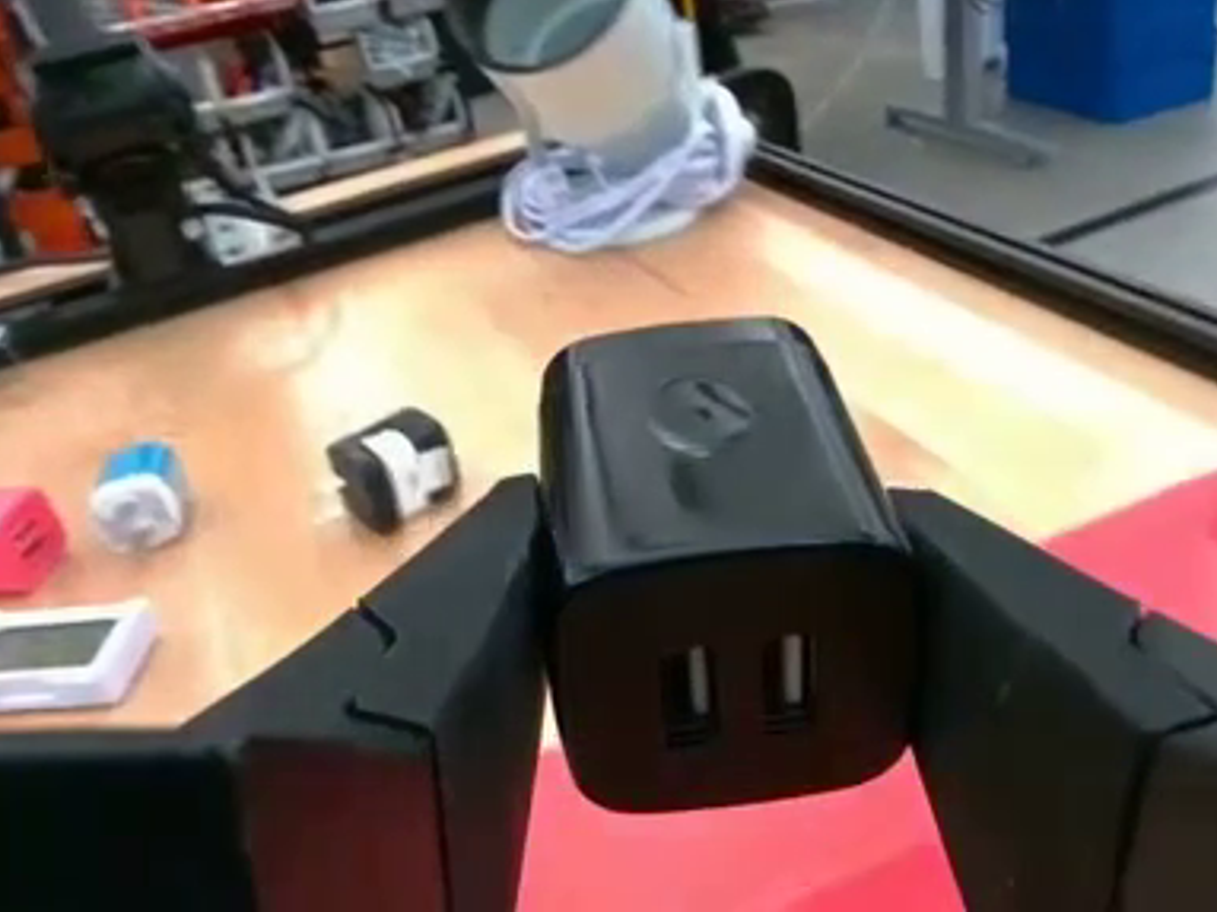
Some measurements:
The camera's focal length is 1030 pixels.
real length of the black charger seen at (722, 548) (centimeters): 4.8
object width the black charger seen at (722, 548) (centimeters): 2.9
the black charger seen at (722, 548) distance from viewpoint (centimeters): 8.4
